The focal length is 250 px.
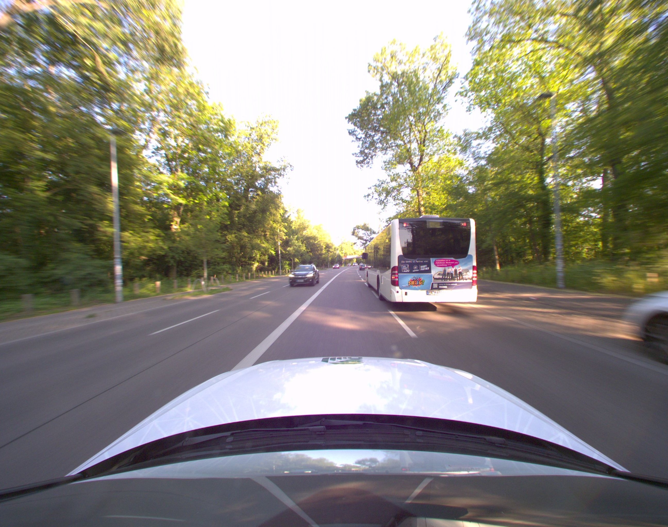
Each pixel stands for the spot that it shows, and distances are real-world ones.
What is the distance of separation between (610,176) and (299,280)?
52.6 ft

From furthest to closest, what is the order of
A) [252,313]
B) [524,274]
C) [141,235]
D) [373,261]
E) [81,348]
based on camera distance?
[141,235] → [524,274] → [373,261] → [252,313] → [81,348]

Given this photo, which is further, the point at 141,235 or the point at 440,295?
the point at 141,235

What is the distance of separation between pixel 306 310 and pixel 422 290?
396 centimetres

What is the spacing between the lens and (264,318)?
755 cm

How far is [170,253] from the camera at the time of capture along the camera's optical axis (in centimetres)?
2143

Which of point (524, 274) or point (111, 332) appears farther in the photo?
point (524, 274)

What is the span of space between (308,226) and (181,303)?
184 feet

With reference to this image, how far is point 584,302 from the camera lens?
8201 mm

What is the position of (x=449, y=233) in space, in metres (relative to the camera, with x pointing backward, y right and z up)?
(-6.63, 2.93, 0.75)

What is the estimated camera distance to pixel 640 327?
4001 mm

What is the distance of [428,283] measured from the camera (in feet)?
21.7

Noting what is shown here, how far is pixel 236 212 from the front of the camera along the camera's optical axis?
32.7 meters

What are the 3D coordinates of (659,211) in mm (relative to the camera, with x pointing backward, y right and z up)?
(-8321, 10678, 1657)

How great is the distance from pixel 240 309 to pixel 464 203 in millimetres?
19660

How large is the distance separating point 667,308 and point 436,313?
4.54 metres

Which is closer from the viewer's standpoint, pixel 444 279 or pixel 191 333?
pixel 191 333

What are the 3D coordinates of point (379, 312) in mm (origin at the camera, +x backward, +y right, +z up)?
(-8070, 1319, -1603)

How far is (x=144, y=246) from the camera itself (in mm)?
19499

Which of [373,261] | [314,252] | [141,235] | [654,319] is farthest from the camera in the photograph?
[314,252]

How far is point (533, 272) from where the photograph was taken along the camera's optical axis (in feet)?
43.4

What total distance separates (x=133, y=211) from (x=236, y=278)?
12.0 meters

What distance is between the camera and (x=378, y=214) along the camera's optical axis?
109 ft
